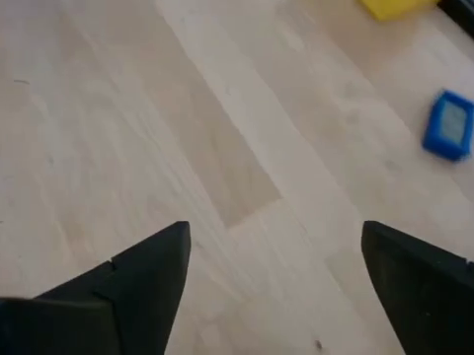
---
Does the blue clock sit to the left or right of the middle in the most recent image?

Right.

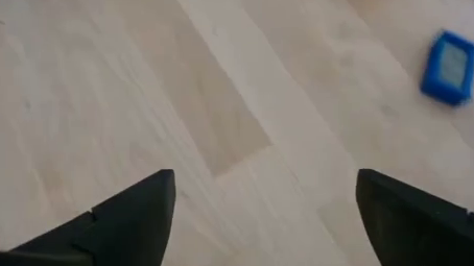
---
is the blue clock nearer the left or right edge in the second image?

Right.

